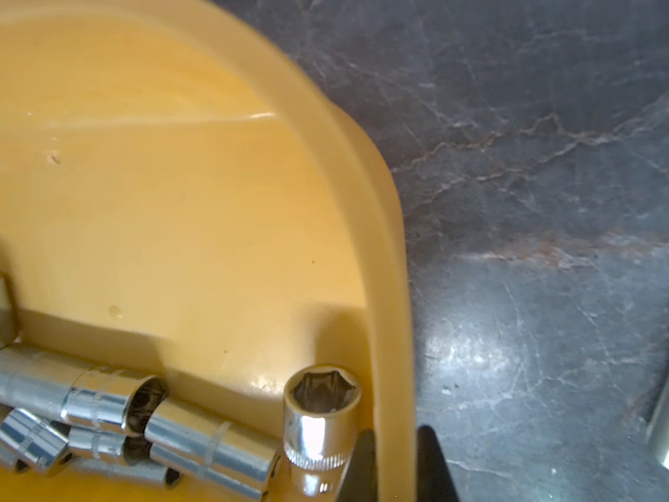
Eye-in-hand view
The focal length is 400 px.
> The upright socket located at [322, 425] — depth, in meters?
0.121
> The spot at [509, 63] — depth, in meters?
0.096
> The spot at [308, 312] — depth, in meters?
0.138
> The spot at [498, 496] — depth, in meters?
0.149
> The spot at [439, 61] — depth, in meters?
0.102
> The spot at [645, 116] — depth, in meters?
0.089
